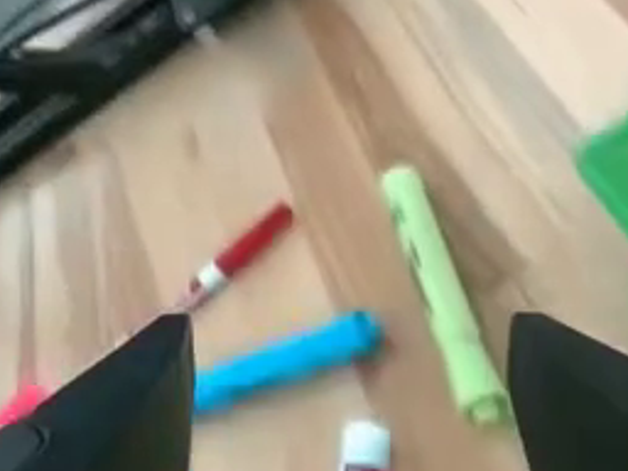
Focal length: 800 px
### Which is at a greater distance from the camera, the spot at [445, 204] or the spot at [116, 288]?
The spot at [116, 288].

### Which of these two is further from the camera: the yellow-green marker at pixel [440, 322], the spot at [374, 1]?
The spot at [374, 1].

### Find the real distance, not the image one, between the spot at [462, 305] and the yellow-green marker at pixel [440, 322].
11mm.

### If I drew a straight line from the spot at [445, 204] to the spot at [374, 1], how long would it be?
157mm.

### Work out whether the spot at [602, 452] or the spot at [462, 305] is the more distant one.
The spot at [462, 305].

